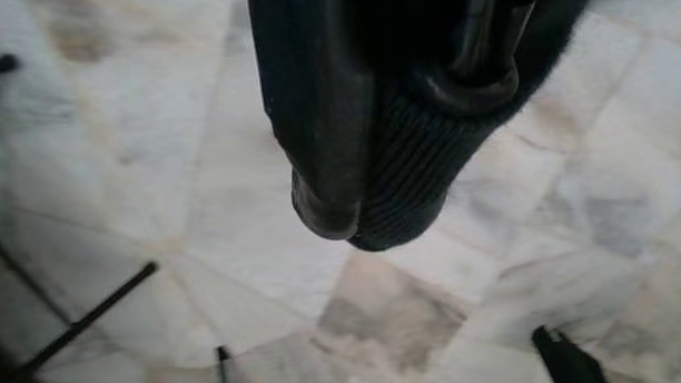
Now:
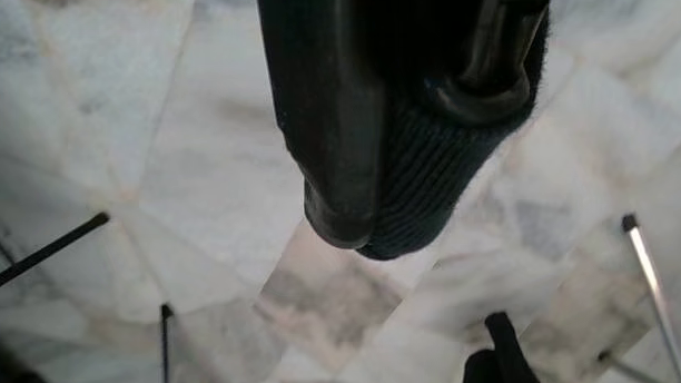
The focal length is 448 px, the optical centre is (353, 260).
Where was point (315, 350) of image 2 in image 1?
[378, 378]
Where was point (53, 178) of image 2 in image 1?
[100, 234]
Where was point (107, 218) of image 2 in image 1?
[155, 268]
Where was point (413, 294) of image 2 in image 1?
[478, 309]
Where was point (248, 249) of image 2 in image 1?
[301, 283]
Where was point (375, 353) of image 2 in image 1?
[442, 375]
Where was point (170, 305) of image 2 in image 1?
[226, 347]
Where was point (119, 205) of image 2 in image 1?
[166, 253]
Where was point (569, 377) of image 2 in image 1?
[657, 381]
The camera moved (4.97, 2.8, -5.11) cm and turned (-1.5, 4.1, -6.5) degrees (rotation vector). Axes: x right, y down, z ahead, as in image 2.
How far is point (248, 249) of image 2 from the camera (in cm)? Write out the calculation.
Same point in image 1: (301, 283)
Lens distortion: small
Corrected for the turn = (301, 283) rotated by (1.5, -4.1, 6.5) degrees = (267, 264)
Shift in x = 267 - 248 = 19 px
Pixels from centre = 267 - 353 = -86 px
Depth = (focal length · move right - pixels from centre · move ahead) / shift = (448 · 4.97 - (-86) · (-5.11)) / 19 = (2226.56 - 439.46) / 19 = 1787.1 / 19 = 94.1 cm
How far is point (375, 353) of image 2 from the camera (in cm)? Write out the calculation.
Same point in image 1: (442, 375)
Lens distortion: small
Corrected for the turn = (442, 375) rotated by (1.5, -4.1, 6.5) degrees = (396, 369)
Shift in x = 396 - 375 = 21 px
Pixels from centre = 396 - 353 = 43 px
Depth = (focal length · move right - pixels from centre · move ahead) / shift = (448 · 4.97 - 43 · (-5.11)) / 21 = (2226.56 - (-219.73)) / 21 = 2446.29 / 21 = 116.5 cm
